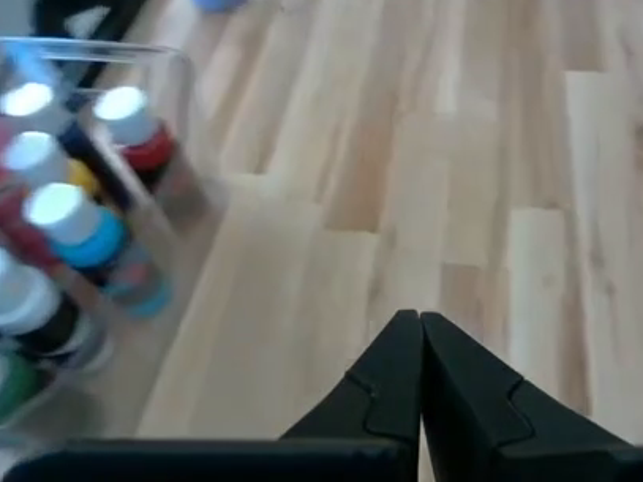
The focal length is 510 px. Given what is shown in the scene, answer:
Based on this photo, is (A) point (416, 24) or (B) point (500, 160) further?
(A) point (416, 24)

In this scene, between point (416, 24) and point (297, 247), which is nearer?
point (297, 247)

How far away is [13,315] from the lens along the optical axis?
0.852 ft

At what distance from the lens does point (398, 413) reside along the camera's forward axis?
63 millimetres

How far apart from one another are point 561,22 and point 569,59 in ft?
0.166

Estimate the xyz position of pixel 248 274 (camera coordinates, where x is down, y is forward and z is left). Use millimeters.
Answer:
(22, 347, 47)

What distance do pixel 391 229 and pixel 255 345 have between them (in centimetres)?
11.7

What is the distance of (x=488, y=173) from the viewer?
0.362 metres

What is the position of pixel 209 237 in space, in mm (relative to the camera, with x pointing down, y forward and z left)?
(-2, 368, 77)

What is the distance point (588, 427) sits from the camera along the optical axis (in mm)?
58

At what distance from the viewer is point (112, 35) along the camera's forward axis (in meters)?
0.504

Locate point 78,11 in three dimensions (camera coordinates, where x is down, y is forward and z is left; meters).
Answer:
(-0.215, 0.508, 0.227)

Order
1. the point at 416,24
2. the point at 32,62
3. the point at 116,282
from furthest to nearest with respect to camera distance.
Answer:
the point at 416,24 → the point at 32,62 → the point at 116,282

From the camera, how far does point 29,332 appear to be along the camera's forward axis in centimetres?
26.8

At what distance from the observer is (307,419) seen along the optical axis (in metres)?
0.063

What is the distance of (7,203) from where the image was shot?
31.8 centimetres

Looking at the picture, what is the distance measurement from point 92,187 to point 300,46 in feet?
0.803

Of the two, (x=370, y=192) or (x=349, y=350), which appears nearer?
(x=349, y=350)

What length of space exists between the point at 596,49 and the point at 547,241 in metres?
0.206

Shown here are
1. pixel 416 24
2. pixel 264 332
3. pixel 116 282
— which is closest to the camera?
pixel 116 282

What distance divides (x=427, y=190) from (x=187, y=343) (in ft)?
0.626

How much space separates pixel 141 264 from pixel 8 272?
0.069 metres

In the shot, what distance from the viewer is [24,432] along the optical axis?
0.839 ft
